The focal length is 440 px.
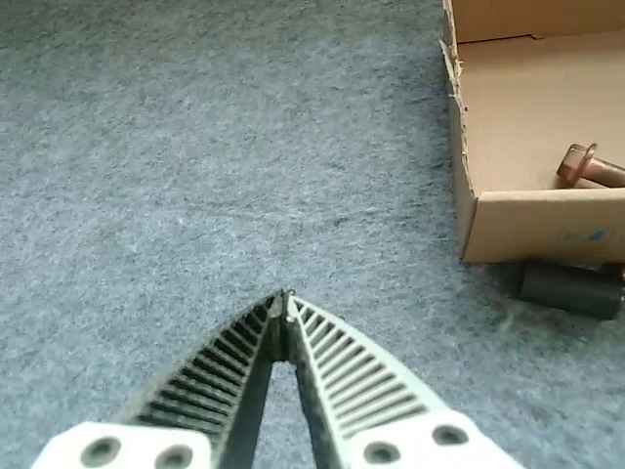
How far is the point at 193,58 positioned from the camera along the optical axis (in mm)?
319

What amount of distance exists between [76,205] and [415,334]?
0.211 m

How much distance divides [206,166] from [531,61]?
19.4 cm

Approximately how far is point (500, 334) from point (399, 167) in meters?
0.097

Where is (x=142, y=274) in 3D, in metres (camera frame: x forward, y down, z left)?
(0.231, 0.021, 0.089)

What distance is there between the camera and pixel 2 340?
0.229 m

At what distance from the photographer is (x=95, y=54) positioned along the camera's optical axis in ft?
1.143

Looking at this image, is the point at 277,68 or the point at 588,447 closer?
the point at 588,447

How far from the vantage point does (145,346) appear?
0.687ft

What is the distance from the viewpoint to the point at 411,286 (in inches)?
7.76

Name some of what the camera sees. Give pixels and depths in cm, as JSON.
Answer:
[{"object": "cardboard box", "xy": [508, 218], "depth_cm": 16.0}]

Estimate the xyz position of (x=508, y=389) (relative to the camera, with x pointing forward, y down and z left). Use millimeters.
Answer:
(168, 59, -74)

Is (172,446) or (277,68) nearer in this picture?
(172,446)

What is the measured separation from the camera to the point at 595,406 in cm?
16.0

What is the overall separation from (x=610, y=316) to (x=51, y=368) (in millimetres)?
245

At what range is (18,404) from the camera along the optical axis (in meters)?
0.208

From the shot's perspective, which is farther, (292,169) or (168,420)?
(292,169)

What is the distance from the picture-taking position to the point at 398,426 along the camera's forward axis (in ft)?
0.256
